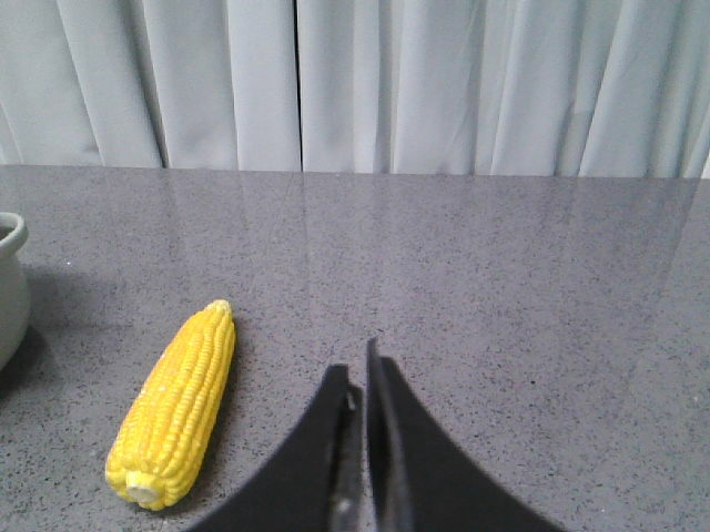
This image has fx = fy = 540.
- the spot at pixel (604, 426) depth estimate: 38 centimetres.
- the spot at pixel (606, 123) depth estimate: 72 centimetres.
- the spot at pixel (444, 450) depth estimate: 8 centimetres.
